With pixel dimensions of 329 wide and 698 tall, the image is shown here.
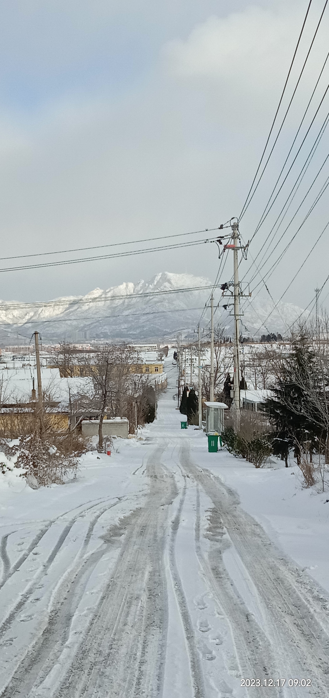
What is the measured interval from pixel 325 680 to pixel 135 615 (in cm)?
182

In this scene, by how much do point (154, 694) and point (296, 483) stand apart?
962 centimetres

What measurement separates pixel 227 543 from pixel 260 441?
12.7 meters

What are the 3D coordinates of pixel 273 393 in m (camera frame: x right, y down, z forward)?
(6.19, 2.53, 29.58)

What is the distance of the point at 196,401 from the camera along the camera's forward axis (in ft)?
224

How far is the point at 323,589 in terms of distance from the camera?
18.5 feet

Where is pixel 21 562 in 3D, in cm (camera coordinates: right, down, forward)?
(-176, 264, 642)

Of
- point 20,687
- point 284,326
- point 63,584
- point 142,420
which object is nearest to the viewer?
point 20,687

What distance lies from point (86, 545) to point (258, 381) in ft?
235

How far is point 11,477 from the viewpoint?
1198 centimetres

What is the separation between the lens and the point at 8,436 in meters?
14.4

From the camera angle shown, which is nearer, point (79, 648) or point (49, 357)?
point (79, 648)

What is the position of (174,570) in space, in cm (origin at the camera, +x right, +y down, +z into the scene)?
(12, 265, 620)

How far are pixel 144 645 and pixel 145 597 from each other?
113cm

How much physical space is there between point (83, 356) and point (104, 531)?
56.0 m

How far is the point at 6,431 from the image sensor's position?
1492cm

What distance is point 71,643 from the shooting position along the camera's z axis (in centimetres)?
423

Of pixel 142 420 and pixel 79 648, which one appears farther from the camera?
pixel 142 420

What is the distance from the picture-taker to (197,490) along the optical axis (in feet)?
44.1

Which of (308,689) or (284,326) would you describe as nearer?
(308,689)

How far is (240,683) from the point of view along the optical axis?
11.9ft

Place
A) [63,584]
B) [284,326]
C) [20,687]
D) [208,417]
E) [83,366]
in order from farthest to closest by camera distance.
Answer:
[83,366], [208,417], [284,326], [63,584], [20,687]

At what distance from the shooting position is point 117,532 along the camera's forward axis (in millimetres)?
8164
